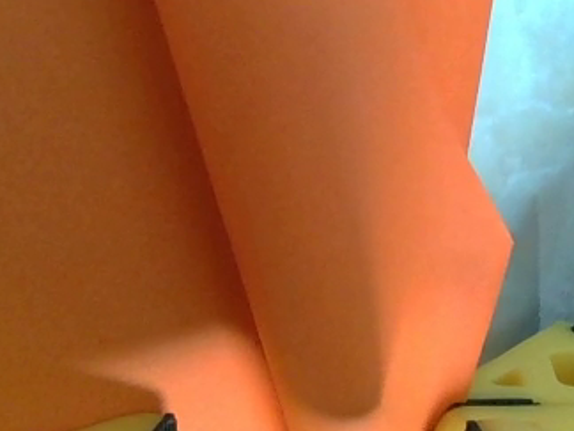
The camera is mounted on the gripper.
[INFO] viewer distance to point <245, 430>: 11 centimeters
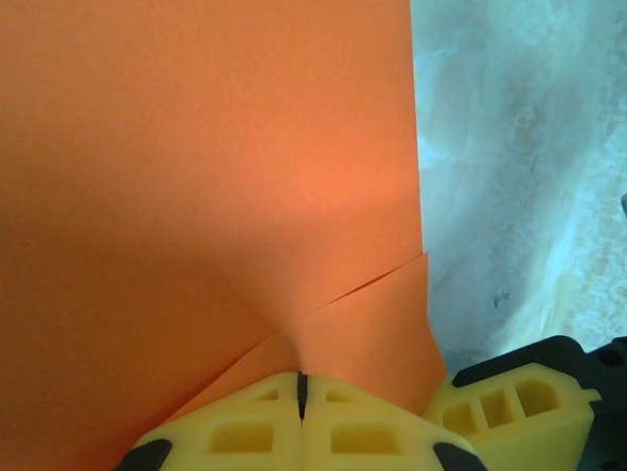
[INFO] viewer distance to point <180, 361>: 7 centimeters
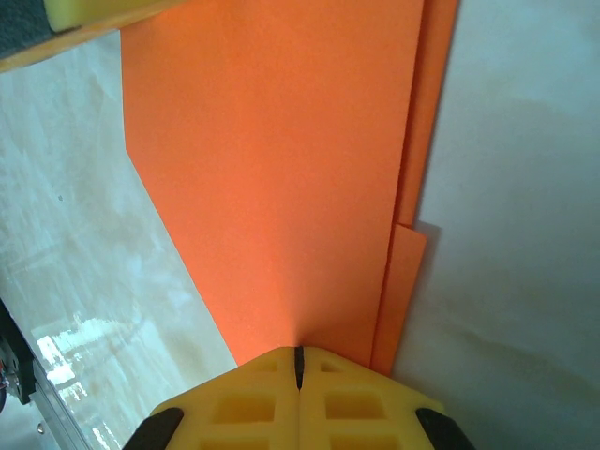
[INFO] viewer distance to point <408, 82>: 6 centimeters
